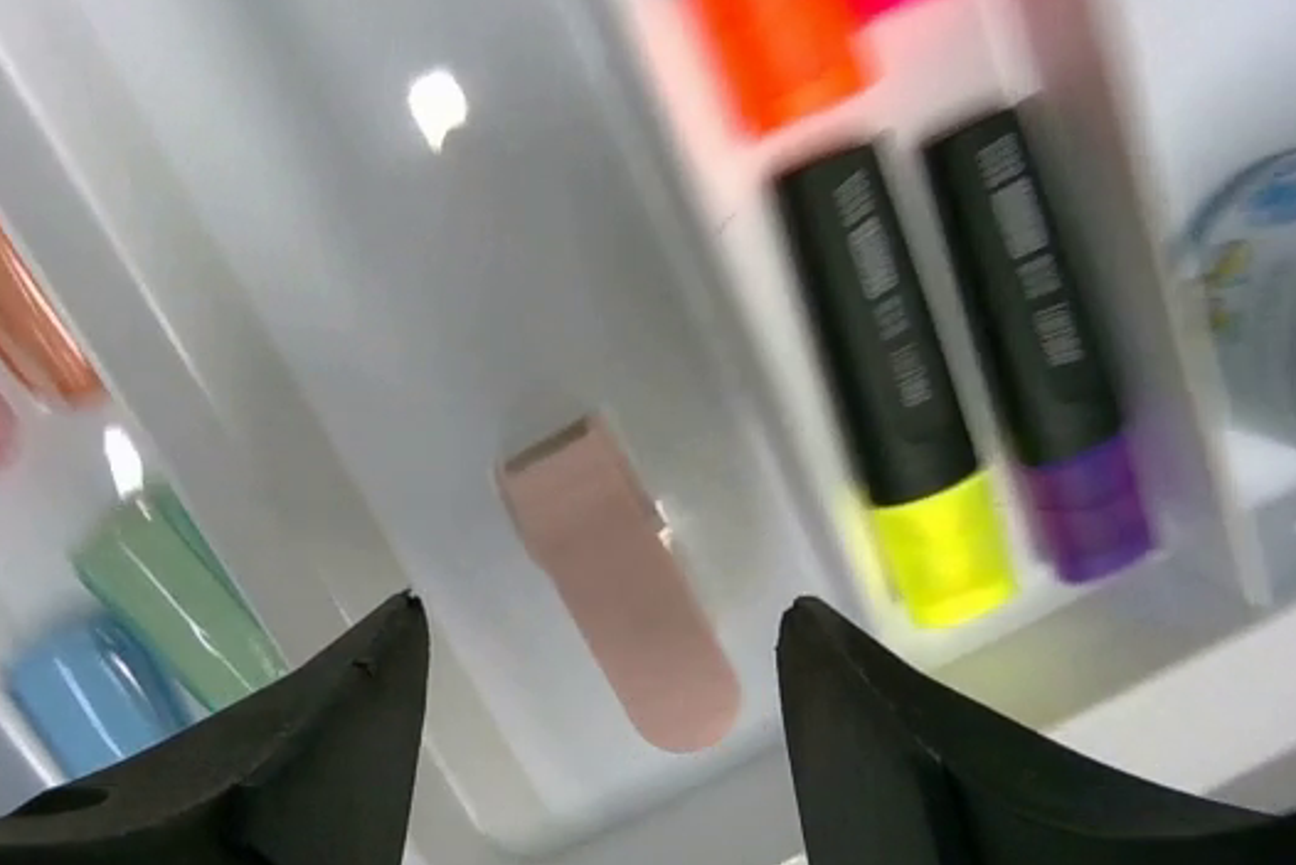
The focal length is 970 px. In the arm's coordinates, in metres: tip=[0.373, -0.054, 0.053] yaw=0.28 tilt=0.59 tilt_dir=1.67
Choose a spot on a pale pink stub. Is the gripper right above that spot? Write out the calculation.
Pale pink stub: at (617, 582)
Where the gripper would land: (584, 557)
Offset right in the picture ~ 0.006 m
Offset up in the picture ~ -0.005 m
Picture right, in the arm's axes = (cos(yaw), sin(yaw)) = (cos(0.28), sin(0.28)) = (0.961, 0.276)
Picture up, in the arm's axes = (-sin(yaw), cos(yaw)) = (-0.276, 0.961)
Move = offset right * picture right + offset up * picture up = 0.006 * (0.961, 0.276) + (-0.005) * (-0.276, 0.961) = (0.007, -0.003) m
Goal = tip + move = (0.373, -0.054) + (0.007, -0.003) = (0.380, -0.057) m
Distance to move = sqrt(0.007**2 + (-0.003)**2) = 0.008 m
Lined up (within 0.02 m)? 0.008 < 0.02, so yes
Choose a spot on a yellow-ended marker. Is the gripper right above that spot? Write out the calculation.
Yellow-ended marker: at (895, 373)
Where the gripper would land: (584, 557)
Offset right in the picture ~ 0.067 m
Offset up in the picture ~ 0.029 m
Picture right, in the arm's axes = (cos(yaw), sin(yaw)) = (cos(0.28), sin(0.28)) = (0.961, 0.276)
Picture up, in the arm's axes = (-sin(yaw), cos(yaw)) = (-0.276, 0.961)
Move = offset right * picture right + offset up * picture up = 0.067 * (0.961, 0.276) + 0.029 * (-0.276, 0.961) = (0.056, 0.046) m
Goal = tip + move = (0.373, -0.054) + (0.056, 0.046) = (0.429, -0.008) m
Distance to move = sqrt(0.056**2 + 0.046**2) = 0.072 m
Lined up (within 0.02 m)? 0.072 >= 0.02, so no
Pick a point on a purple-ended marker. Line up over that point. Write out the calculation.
Purple-ended marker: at (1040, 324)
Where the gripper would land: (584, 557)
Offset right in the picture ~ 0.097 m
Offset up in the picture ~ 0.039 m
Picture right, in the arm's axes = (cos(yaw), sin(yaw)) = (cos(0.28), sin(0.28)) = (0.961, 0.276)
Picture up, in the arm's axes = (-sin(yaw), cos(yaw)) = (-0.276, 0.961)
Move = offset right * picture right + offset up * picture up = 0.097 * (0.961, 0.276) + 0.039 * (-0.276, 0.961) = (0.082, 0.064) m
Goal = tip + move = (0.373, -0.054) + (0.082, 0.064) = (0.455, 0.010) m
Distance to move = sqrt(0.082**2 + 0.064**2) = 0.104 m
Lined up before the move (within 0.02 m)? 0.104 >= 0.02, so no
